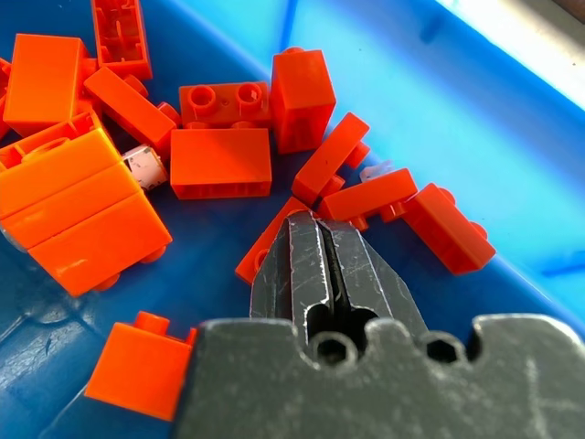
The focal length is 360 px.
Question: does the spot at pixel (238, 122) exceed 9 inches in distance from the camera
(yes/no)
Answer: No

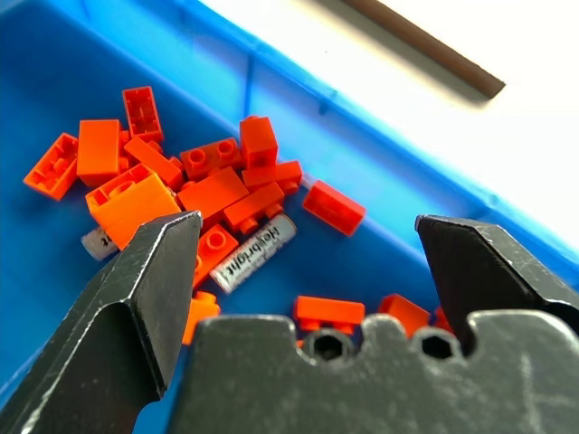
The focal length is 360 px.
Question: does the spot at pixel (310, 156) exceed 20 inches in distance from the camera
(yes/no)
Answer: No

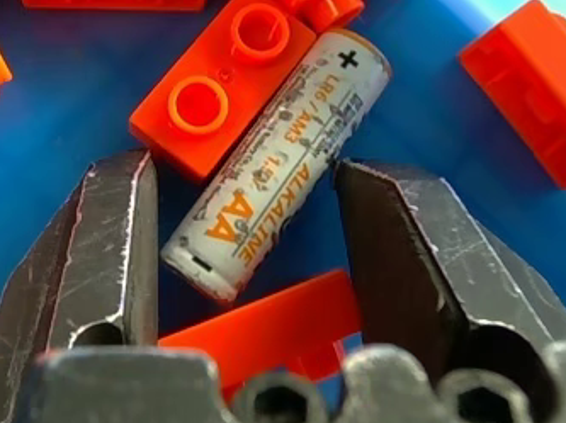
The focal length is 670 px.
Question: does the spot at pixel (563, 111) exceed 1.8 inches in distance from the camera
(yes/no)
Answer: Yes

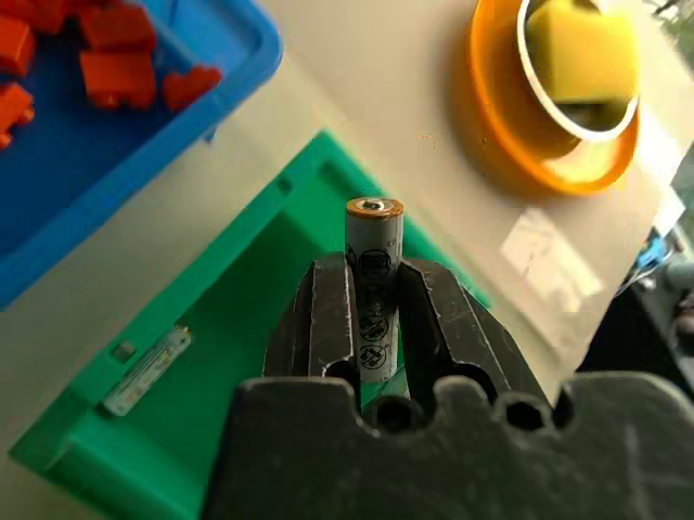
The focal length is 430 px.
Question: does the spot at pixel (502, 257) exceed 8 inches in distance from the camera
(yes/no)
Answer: Yes

